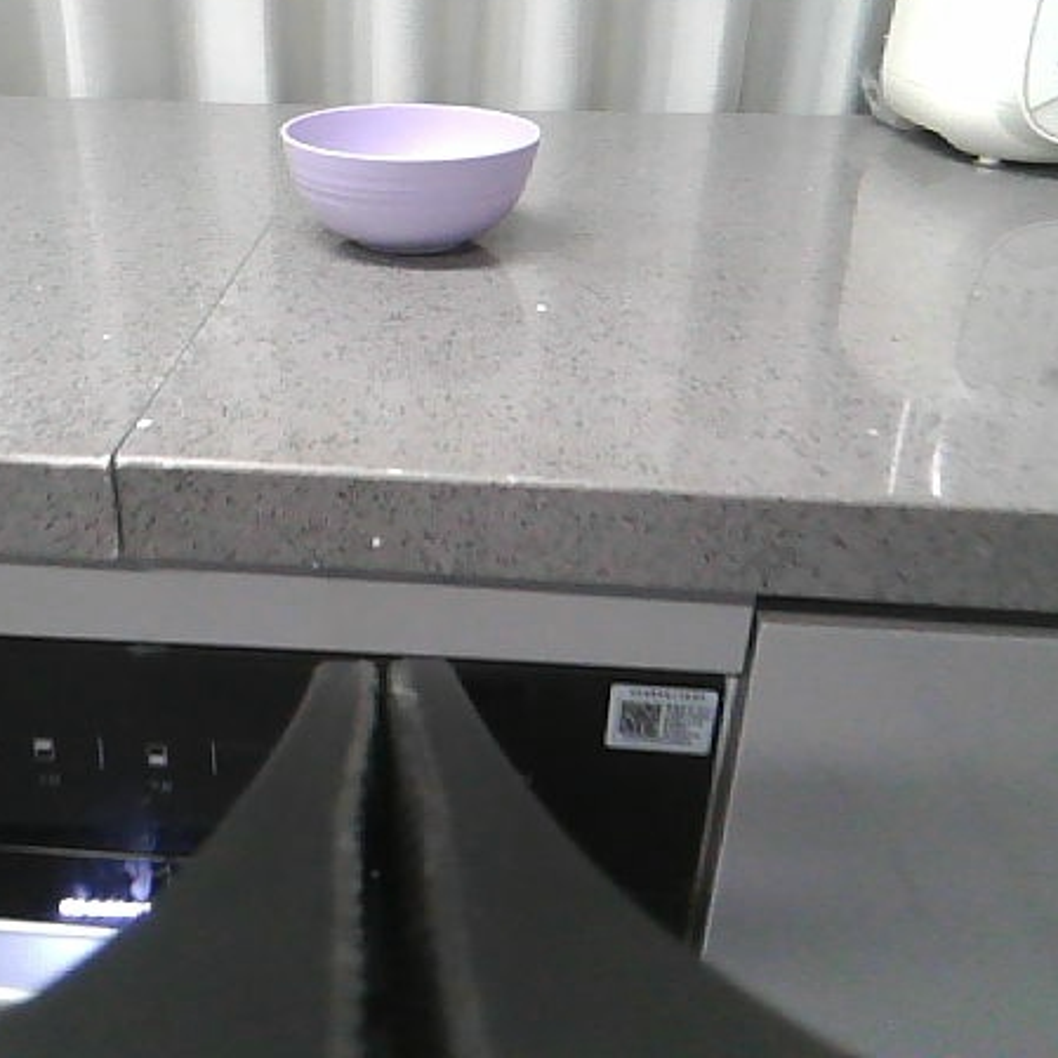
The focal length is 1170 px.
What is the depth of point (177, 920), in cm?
7.3
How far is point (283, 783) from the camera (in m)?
0.092
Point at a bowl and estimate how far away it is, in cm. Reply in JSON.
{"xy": [399, 175], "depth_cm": 54.3}
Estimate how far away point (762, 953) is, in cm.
48.9
